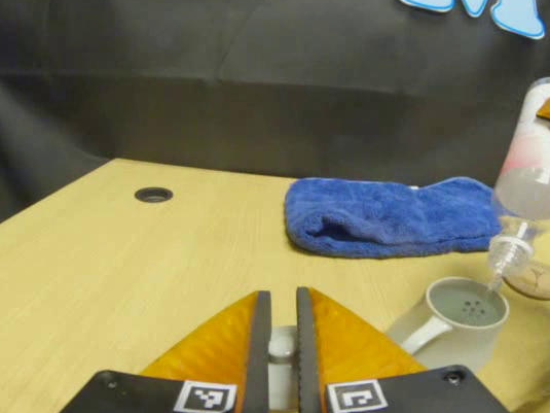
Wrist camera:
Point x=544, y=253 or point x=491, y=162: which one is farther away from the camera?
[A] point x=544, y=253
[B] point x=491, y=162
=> [B]
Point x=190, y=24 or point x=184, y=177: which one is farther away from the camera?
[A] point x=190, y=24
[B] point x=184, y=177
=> [B]
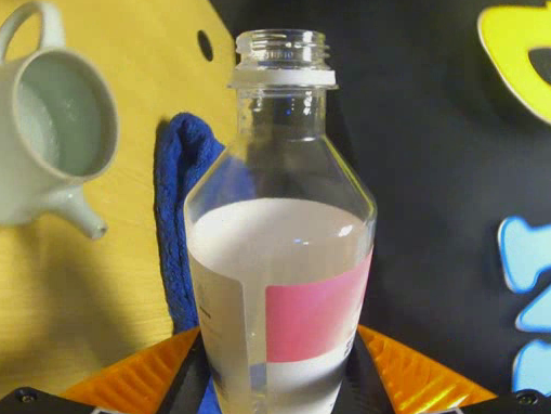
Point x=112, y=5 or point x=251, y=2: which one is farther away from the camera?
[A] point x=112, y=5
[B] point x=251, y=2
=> [B]
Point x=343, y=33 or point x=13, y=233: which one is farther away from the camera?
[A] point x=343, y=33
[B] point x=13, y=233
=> [A]
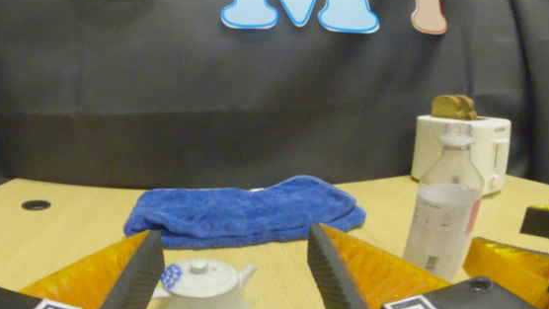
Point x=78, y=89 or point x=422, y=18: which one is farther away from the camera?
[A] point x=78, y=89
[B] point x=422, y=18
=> [B]
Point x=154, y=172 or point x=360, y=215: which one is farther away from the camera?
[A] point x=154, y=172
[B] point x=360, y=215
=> [A]
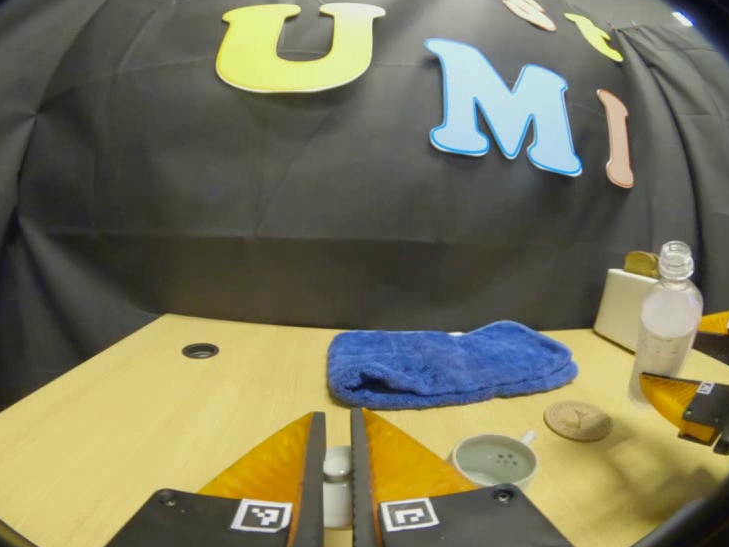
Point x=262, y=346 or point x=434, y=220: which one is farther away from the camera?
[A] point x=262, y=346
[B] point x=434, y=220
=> [B]
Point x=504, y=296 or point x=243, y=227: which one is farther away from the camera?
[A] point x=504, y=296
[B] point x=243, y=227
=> [A]
